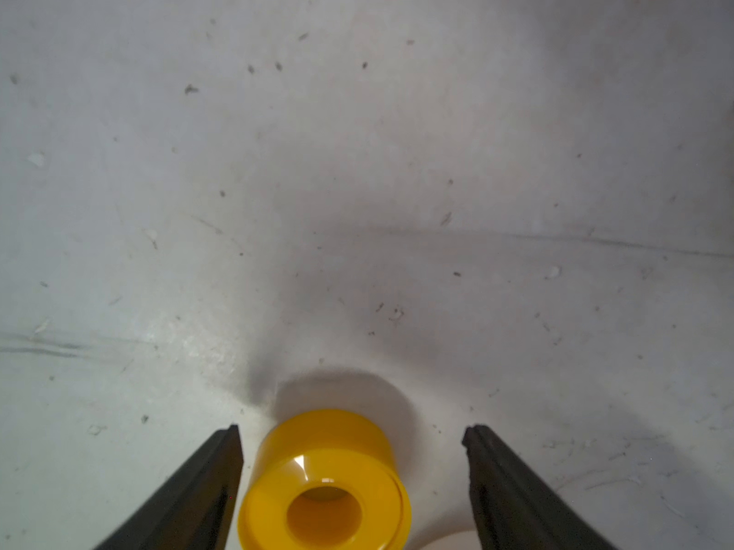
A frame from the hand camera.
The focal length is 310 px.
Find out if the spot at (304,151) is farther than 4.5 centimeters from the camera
yes

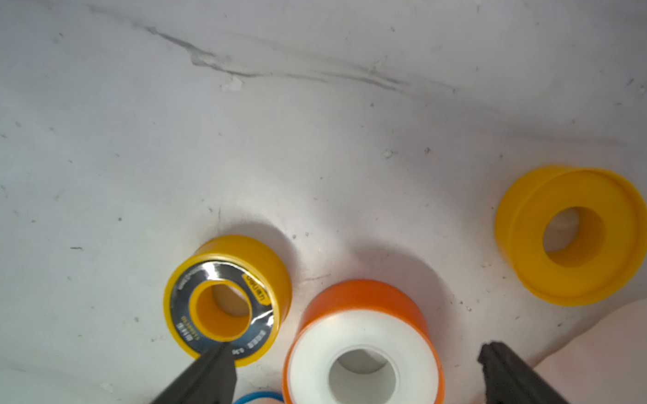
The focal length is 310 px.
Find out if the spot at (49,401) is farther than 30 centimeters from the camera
no

